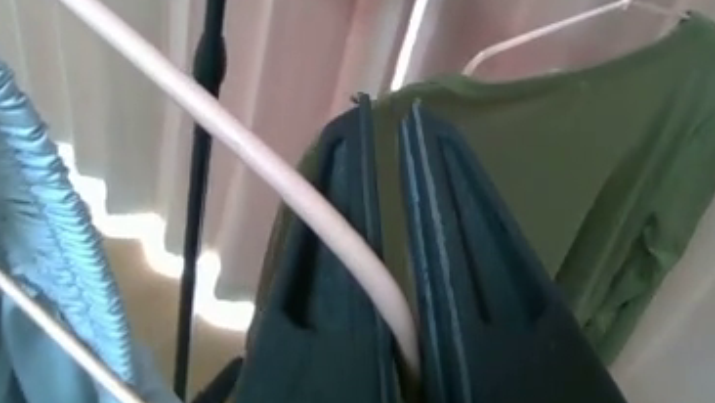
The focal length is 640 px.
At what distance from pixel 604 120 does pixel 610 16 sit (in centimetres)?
23.4

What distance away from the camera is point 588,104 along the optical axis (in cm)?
45.7

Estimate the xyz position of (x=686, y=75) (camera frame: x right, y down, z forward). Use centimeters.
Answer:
(23.8, -9.1, 45.5)

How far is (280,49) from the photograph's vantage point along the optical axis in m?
0.845

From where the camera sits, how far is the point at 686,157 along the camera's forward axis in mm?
489

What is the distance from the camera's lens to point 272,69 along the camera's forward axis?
874mm

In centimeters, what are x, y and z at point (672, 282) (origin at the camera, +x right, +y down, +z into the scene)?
(39.4, 10.0, 80.7)

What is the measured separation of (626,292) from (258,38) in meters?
0.557

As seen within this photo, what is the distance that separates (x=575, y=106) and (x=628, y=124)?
0.146 ft

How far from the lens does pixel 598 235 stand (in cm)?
51.8

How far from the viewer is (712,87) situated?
457 millimetres

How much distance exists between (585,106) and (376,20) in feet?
1.179

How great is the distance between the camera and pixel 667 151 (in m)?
0.478

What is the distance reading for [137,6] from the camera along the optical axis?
929mm

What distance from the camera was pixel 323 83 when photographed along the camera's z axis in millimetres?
842

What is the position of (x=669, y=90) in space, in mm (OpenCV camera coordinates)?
(226, -80, 459)
